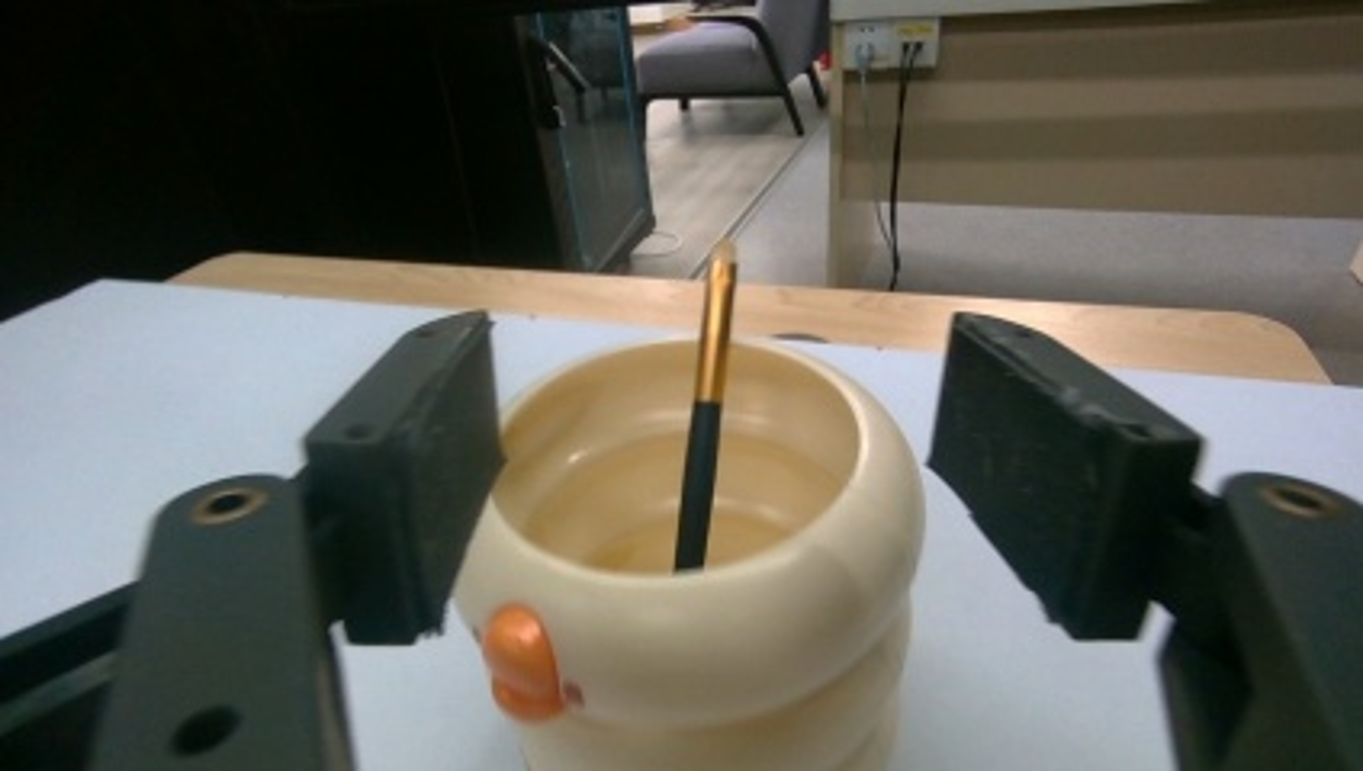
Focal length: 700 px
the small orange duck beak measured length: 2 centimeters
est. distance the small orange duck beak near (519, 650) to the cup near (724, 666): 3 centimeters
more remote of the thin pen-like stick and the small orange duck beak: the thin pen-like stick
